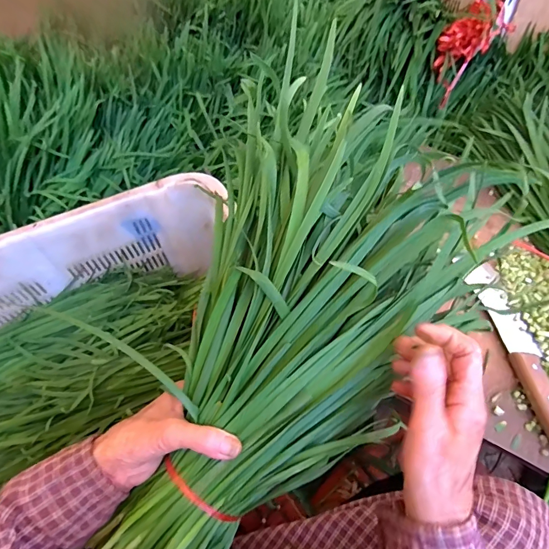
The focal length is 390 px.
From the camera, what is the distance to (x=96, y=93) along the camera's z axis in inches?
30.96

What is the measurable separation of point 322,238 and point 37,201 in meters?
0.671

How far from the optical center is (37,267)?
728 millimetres

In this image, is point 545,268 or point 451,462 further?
point 545,268

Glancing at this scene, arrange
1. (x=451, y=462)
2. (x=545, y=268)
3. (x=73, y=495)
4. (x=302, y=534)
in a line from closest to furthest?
(x=451, y=462)
(x=73, y=495)
(x=302, y=534)
(x=545, y=268)

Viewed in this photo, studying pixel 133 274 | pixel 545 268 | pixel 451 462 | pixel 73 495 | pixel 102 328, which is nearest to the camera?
pixel 451 462

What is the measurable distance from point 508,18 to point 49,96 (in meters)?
0.846

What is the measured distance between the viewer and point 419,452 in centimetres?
23.9

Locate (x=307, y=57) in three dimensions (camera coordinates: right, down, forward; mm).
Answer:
(71, -433, 818)

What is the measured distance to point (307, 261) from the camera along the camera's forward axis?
1.011ft

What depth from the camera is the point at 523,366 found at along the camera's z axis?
1.449ft

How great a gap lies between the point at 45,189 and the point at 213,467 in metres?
0.655

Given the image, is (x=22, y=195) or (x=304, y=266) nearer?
(x=304, y=266)

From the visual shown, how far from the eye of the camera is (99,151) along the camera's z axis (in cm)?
78.1

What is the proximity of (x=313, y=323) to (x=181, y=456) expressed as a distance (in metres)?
0.159

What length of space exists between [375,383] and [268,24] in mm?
813

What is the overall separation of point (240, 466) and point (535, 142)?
2.046 feet

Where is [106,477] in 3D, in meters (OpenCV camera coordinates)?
(-0.132, 0.162, 0.303)

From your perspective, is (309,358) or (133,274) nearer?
(309,358)

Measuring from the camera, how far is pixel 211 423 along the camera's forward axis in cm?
31.2

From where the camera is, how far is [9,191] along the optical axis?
755 millimetres

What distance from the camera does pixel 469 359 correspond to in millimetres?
256

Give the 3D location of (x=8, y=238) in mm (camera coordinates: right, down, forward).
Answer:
(-430, -54, 669)
